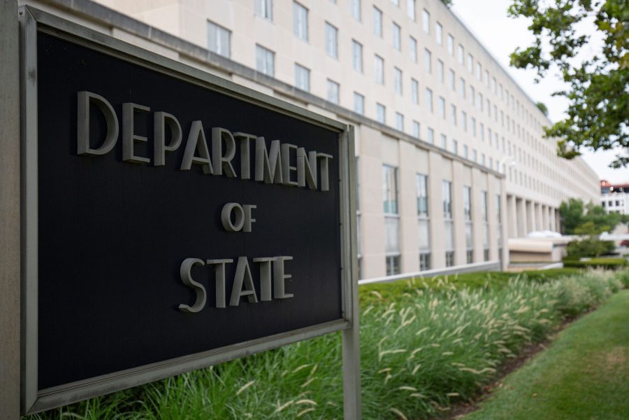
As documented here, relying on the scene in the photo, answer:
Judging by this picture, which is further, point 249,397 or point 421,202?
point 421,202

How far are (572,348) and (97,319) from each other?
10091 millimetres

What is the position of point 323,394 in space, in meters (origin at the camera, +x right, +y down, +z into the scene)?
(0.08, 1.75, 5.75)

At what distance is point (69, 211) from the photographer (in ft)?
7.78

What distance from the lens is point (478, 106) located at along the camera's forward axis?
5122 centimetres

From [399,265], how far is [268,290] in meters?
21.4

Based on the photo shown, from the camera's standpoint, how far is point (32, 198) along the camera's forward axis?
220 centimetres

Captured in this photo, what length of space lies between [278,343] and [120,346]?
1014 millimetres

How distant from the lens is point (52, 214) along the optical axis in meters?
2.31

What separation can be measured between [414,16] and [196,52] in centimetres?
2613

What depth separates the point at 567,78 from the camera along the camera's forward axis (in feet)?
41.3

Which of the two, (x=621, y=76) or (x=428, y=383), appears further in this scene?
(x=621, y=76)

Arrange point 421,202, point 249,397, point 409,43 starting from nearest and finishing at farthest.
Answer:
point 249,397, point 421,202, point 409,43

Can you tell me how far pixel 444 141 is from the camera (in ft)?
141

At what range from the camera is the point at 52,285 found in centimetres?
232

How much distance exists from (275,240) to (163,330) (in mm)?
918

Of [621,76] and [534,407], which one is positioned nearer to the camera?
[534,407]

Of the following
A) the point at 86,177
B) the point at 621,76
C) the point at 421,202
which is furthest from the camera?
the point at 421,202

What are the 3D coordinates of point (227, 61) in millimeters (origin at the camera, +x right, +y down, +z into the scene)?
(-2164, -3676, 15062)

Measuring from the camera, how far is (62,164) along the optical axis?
2.37 meters

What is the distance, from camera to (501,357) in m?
9.45

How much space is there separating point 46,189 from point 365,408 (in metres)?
4.44

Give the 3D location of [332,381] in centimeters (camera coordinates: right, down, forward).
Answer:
(18, 170, 602)
